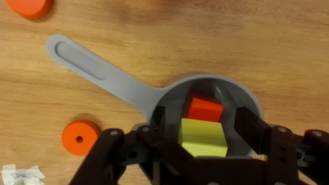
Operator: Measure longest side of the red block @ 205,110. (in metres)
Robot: Approximately 0.03 metres.
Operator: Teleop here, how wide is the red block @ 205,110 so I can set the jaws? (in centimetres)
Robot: Approximately 2 centimetres.
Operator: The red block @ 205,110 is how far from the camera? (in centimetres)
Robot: Approximately 17 centimetres.
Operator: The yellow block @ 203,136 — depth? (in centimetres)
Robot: Approximately 15 centimetres.
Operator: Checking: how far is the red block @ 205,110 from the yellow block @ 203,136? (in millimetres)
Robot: Approximately 27 millimetres.
